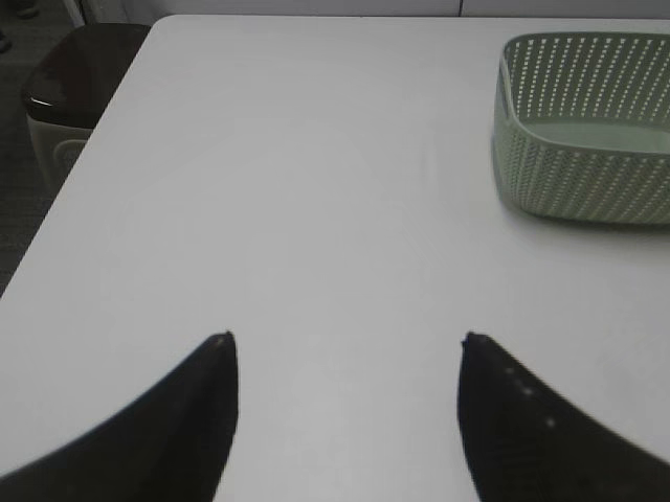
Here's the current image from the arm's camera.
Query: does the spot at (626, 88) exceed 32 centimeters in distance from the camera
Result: yes
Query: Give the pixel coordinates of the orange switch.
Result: not in this picture
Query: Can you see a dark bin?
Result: yes
